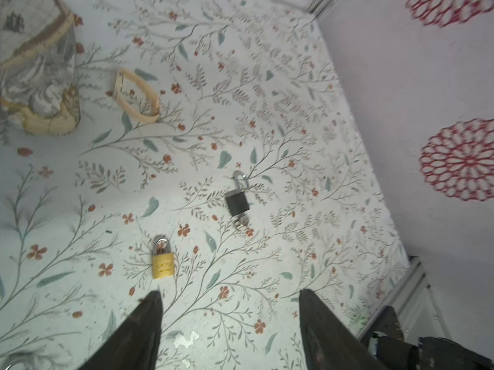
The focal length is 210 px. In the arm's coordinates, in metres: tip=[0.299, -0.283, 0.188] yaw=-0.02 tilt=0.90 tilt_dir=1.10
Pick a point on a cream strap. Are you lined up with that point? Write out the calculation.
Cream strap: pixel (124, 73)
Spot straight below the gripper: (157, 275)
Error right in the image ≈ -0.068 m
Error up in the image ≈ 0.230 m
Image right, in the arm's axes = (cos(yaw), sin(yaw)) = (cos(-0.02), sin(-0.02)) = (1.000, -0.020)
Image up, in the arm's axes = (-sin(yaw), cos(yaw)) = (0.020, 1.000)
Move = error right * image right + error up * image up = -0.068 * (1.000, -0.020) + 0.230 * (0.020, 1.000) = (-0.063, 0.231) m
Target = tip + move = (0.299, -0.283) + (-0.063, 0.231) = (0.236, -0.052) m
Distance to move = sqrt((-0.063)^2 + 0.231^2) = 0.239 m
Lined up (within 0.02 m)? 0.239 >= 0.02, so no
